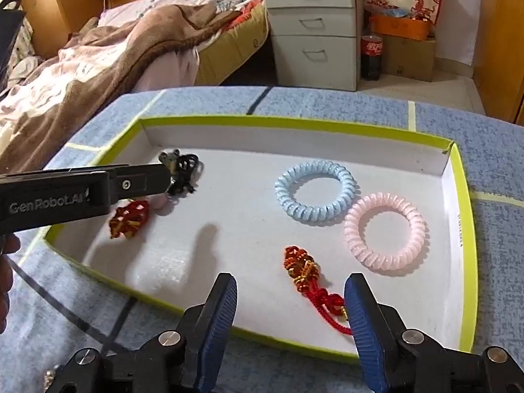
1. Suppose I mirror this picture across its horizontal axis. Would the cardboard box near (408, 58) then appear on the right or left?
Right.
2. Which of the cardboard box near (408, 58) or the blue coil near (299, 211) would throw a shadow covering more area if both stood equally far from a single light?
The cardboard box.
